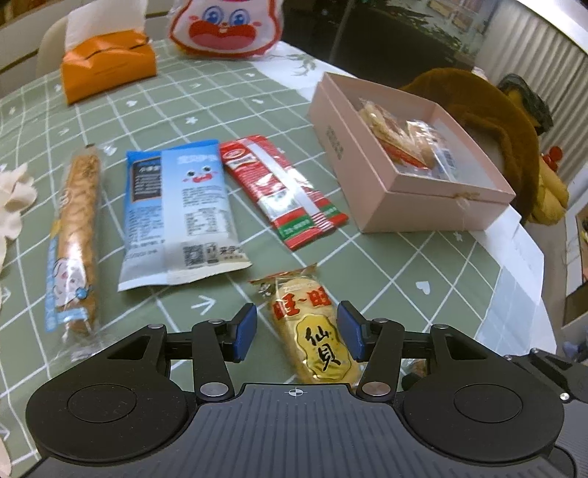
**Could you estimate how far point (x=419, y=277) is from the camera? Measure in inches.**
Roughly 8.8 in.

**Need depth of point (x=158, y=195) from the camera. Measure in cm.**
Roughly 19.3 cm.

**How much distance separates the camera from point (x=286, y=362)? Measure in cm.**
Roughly 16.2 cm.

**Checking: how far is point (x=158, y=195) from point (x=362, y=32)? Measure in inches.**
Roughly 90.9 in.

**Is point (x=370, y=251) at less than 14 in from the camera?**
Yes.

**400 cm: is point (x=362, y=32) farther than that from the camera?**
No.

